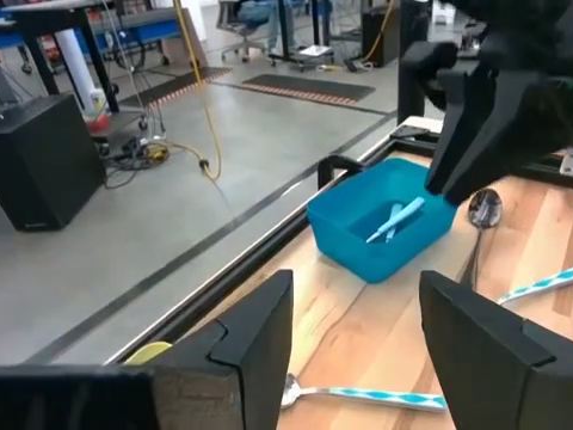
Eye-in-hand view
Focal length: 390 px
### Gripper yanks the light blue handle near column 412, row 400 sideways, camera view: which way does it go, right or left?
Left.

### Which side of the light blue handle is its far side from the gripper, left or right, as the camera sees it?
Right.

